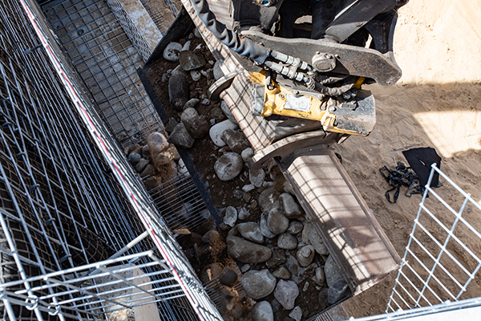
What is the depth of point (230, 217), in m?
4.262
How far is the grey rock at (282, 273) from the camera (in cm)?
383.6
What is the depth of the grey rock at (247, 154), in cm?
436.7
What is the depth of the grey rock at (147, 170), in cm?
497.7
